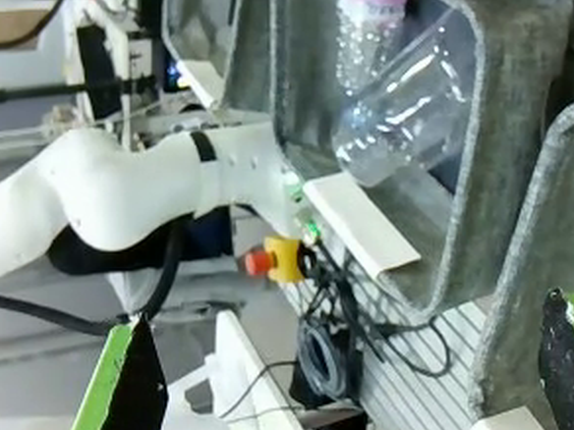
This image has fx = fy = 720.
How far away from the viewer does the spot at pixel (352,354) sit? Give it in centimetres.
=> Somewhere near 103.3cm.
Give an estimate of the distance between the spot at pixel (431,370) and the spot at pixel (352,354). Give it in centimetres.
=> That's roughly 21.9cm.
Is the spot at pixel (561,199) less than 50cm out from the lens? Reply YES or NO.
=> YES
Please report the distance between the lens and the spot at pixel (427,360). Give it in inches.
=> 32.9in.
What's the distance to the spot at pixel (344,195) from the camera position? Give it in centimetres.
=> Maybe 58.6cm.
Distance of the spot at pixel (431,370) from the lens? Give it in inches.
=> Somewhere near 32.6in.
